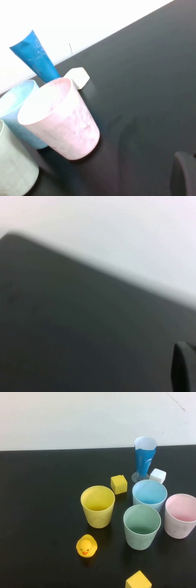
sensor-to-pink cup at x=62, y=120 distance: 0.227 meters
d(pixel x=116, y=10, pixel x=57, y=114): 0.308 meters
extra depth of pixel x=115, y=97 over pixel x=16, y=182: 0.058 meters
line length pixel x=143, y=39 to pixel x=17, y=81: 0.301 meters
